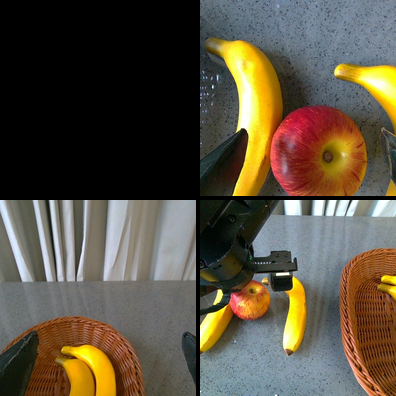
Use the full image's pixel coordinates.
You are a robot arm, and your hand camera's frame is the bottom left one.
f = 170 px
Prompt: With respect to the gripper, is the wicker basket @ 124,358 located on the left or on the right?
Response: Right.

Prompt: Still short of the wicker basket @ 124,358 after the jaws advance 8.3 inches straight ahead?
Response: No.

